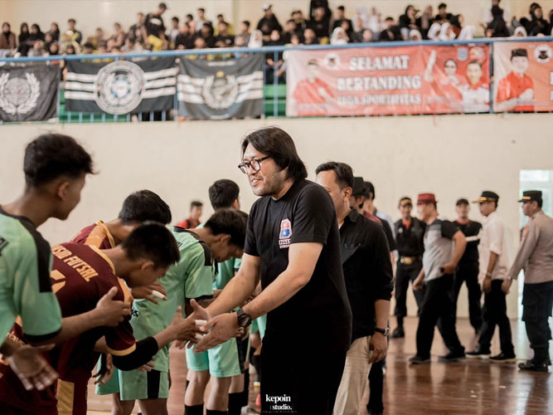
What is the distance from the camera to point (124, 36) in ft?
46.7

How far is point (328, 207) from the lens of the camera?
112 inches

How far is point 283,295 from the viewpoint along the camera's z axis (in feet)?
8.74

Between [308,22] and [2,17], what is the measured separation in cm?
743

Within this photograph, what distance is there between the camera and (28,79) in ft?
39.7

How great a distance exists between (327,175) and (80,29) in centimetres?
1359

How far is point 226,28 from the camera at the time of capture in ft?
43.5

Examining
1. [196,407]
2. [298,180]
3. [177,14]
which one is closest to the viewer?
[298,180]

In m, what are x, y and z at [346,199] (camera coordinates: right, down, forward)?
(0.41, -0.05, 3.98)

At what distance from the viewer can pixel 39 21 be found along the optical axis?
16.1 meters

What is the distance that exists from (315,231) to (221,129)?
9.26 metres

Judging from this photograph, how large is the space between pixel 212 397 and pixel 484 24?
33.8ft

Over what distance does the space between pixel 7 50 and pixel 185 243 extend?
11952 millimetres

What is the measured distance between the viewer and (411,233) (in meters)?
9.20

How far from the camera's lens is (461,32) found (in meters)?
12.5

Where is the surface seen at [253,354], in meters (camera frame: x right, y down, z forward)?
(-0.22, 1.41, 6.60)

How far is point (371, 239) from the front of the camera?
399cm

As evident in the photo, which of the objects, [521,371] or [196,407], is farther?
[521,371]

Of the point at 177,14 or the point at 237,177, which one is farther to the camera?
the point at 177,14

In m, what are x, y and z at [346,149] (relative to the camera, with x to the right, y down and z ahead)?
(1.18, -0.97, 11.59)

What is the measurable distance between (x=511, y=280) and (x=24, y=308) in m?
6.57

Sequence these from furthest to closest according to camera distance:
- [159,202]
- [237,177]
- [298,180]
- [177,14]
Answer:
[177,14]
[237,177]
[159,202]
[298,180]
